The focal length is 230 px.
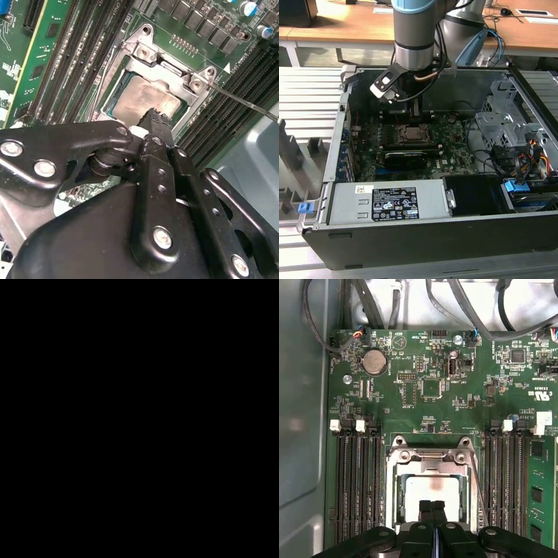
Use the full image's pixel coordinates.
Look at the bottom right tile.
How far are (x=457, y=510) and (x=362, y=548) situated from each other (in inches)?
4.26

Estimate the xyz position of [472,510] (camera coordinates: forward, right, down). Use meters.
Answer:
(0.190, 0.045, 0.077)

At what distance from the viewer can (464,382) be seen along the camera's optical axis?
19.7 cm

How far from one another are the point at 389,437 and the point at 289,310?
4.48 inches

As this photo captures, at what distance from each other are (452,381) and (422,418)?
0.041 m

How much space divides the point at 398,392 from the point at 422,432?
4.0 cm

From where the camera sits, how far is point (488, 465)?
19.1 centimetres

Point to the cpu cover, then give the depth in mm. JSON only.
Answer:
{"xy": [432, 454], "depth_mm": 189}

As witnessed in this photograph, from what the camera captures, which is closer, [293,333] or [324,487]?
[293,333]

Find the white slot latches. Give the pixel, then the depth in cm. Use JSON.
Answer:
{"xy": [335, 425], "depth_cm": 17.9}

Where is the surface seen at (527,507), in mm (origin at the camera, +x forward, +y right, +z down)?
(184, 88, 72)

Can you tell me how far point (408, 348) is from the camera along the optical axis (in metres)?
0.200

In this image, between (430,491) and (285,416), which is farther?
(430,491)

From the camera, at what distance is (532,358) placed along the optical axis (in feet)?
0.646

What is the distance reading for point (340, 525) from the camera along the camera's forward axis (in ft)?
0.628

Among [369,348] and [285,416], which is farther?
[369,348]

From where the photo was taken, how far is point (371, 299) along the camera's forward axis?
211 mm

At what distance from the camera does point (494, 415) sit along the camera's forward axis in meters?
0.195

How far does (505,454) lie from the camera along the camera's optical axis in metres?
0.190
